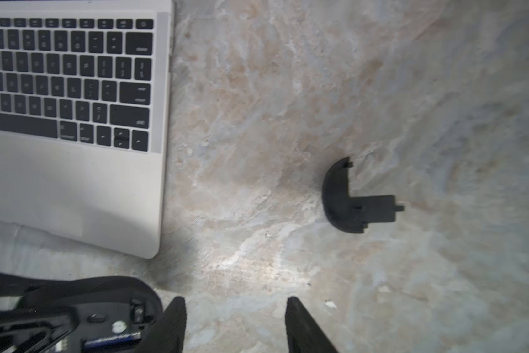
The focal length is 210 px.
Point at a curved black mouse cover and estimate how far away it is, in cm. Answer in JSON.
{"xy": [350, 198], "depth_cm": 16.8}
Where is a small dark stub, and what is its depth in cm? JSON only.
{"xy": [138, 314], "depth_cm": 16.2}
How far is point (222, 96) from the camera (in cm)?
18.0
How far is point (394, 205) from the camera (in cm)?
16.4
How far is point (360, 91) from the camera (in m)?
0.16
